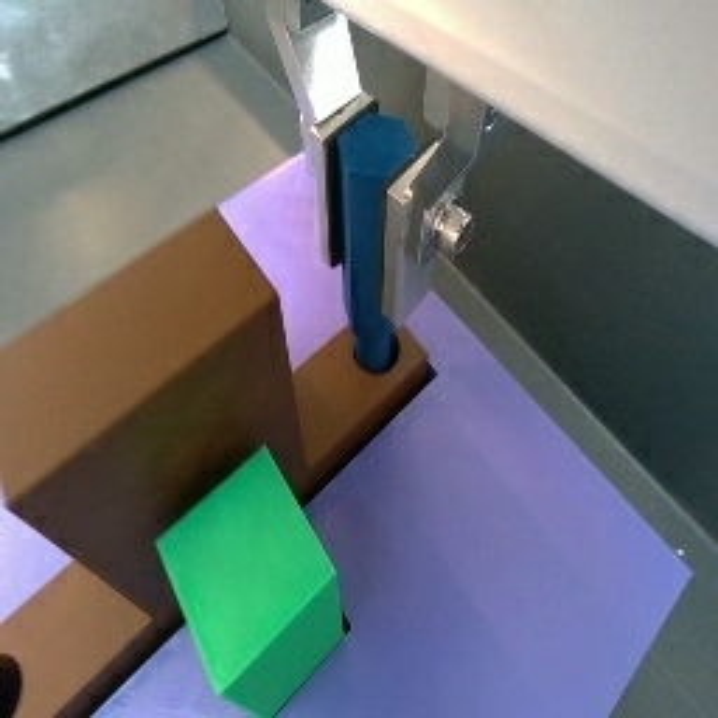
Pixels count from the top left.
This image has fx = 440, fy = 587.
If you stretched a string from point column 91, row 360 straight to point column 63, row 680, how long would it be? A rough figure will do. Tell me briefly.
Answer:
~9 centimeters
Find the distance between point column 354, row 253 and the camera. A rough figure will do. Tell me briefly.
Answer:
I'd estimate 14 centimeters.
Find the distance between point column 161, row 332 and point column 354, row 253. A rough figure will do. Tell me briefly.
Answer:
6 centimeters
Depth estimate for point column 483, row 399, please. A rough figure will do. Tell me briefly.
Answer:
Maybe 18 centimeters.
